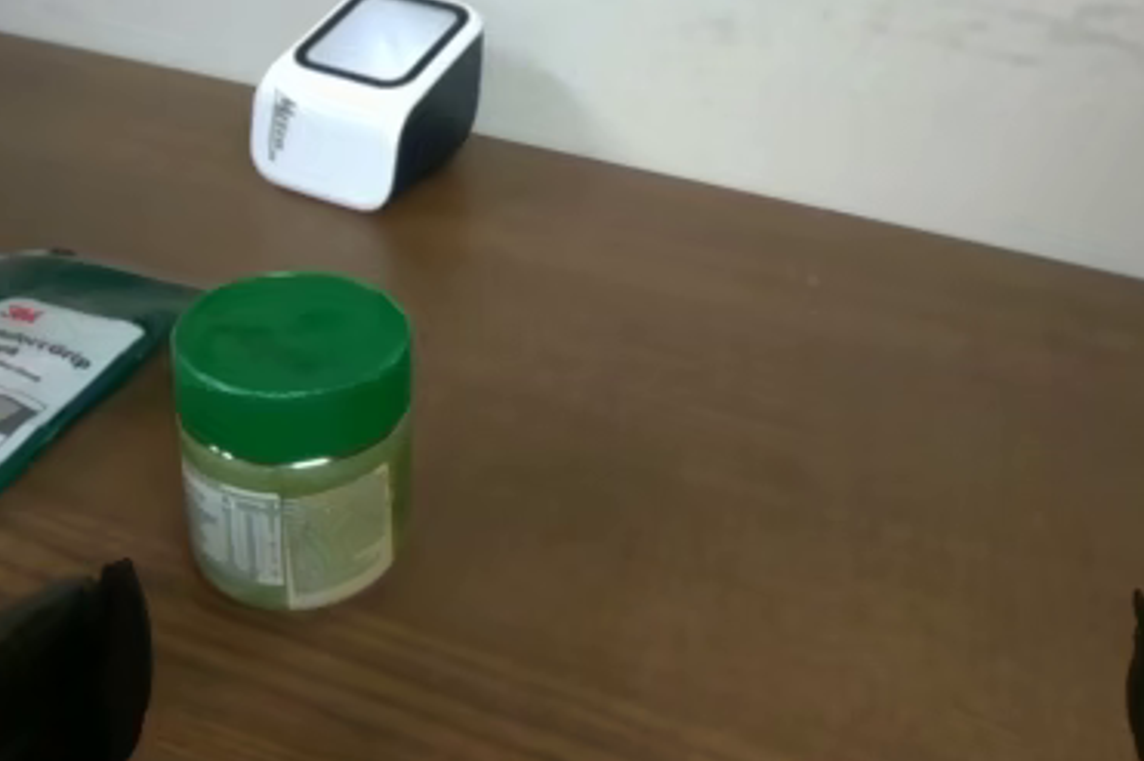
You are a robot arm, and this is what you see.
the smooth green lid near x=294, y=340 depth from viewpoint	28.0 centimeters
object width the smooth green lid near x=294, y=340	6.0 centimeters
